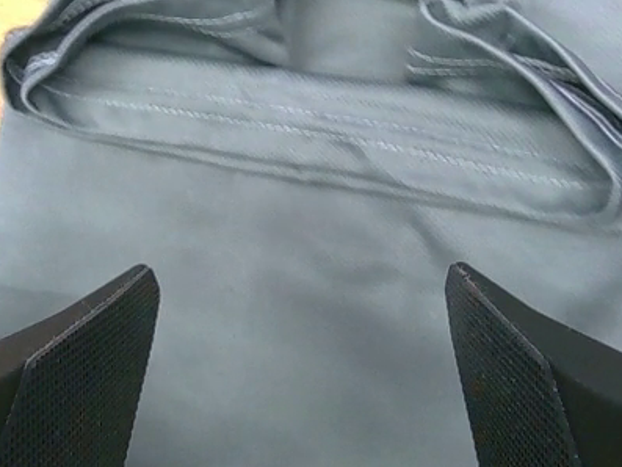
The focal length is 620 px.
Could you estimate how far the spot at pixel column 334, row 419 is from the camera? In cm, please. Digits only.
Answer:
22
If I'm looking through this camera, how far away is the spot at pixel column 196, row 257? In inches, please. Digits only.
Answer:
9
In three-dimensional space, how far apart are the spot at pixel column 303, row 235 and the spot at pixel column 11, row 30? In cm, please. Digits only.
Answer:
15
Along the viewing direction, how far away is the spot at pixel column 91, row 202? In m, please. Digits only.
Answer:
0.24
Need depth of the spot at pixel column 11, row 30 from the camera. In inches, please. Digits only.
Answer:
10
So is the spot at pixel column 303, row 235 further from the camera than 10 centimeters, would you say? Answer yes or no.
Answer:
Yes
